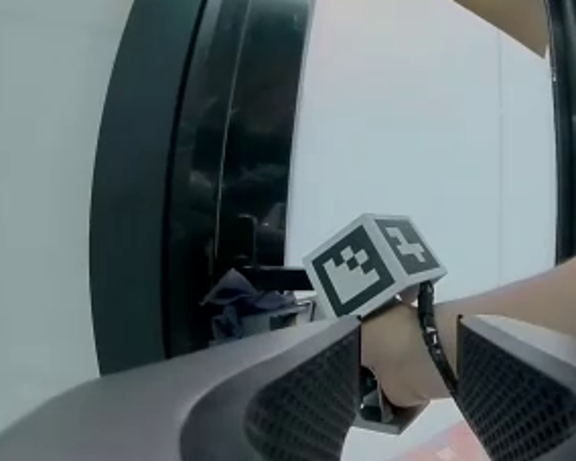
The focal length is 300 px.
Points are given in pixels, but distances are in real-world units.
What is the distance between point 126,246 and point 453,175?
17.81 inches

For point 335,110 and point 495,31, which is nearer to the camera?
point 335,110

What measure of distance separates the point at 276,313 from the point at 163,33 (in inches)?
11.46

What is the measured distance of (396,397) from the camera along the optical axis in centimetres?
21.6

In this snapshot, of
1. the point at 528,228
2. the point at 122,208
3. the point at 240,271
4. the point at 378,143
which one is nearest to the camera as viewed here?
the point at 122,208

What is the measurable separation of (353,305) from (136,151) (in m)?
0.231

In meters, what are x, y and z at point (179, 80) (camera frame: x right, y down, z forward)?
(-0.112, -0.138, 0.286)

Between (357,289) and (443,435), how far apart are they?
497mm

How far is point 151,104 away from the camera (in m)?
0.280

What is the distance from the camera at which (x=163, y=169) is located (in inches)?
11.49

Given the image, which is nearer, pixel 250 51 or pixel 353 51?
pixel 250 51

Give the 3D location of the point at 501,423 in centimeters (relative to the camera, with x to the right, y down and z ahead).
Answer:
(6.5, 7.0, 8.0)

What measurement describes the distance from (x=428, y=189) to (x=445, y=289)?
0.561 ft

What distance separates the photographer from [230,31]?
0.980ft

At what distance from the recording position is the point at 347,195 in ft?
1.304

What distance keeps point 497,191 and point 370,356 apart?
1.476ft

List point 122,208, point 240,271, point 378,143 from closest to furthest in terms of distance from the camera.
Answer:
point 122,208 → point 240,271 → point 378,143

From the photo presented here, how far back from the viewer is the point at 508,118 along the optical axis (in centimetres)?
47.0

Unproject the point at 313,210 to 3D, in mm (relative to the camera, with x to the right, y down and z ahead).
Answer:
(31, -25, 388)

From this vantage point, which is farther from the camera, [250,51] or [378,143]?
[378,143]

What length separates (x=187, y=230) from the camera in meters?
0.309

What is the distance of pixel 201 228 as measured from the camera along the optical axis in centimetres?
31.7

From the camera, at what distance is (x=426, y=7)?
1.293ft
